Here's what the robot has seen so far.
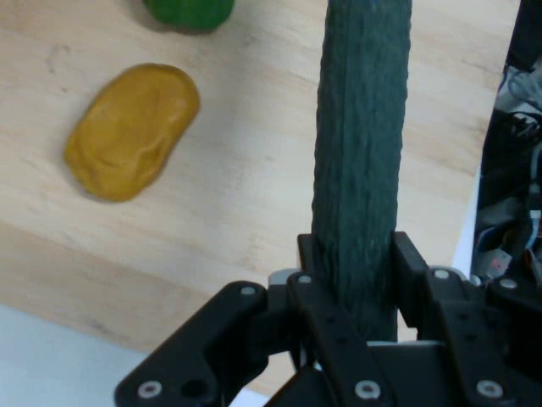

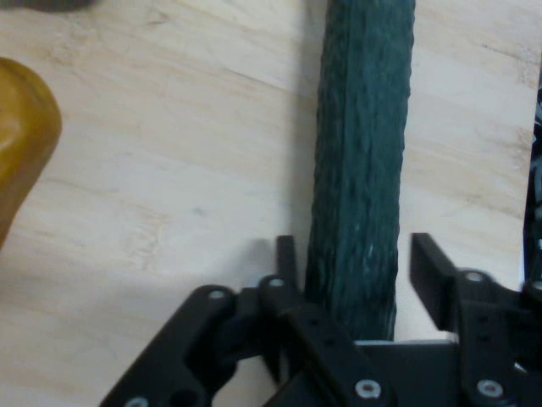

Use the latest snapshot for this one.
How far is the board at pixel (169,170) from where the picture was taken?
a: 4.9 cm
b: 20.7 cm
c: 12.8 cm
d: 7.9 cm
b
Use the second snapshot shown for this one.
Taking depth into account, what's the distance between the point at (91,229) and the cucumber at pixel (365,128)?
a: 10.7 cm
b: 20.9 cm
a
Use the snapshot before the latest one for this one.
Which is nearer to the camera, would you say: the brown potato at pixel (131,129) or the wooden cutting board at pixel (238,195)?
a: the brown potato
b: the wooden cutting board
a
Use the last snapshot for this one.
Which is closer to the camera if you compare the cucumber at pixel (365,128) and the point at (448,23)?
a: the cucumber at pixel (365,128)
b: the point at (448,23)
a
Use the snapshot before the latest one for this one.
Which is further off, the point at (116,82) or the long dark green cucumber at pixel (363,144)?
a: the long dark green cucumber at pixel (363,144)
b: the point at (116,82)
b
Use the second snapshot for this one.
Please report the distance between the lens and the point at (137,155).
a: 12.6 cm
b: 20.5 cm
b
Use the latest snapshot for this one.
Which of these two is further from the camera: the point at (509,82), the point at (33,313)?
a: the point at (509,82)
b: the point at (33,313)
a
